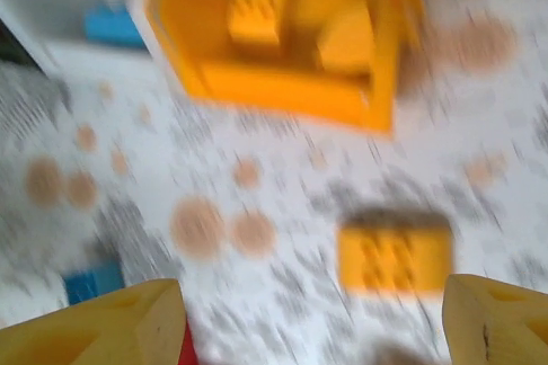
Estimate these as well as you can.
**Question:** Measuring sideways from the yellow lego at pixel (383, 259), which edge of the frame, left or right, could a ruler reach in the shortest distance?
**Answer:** right

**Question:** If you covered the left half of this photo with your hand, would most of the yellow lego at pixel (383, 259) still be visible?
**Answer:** yes

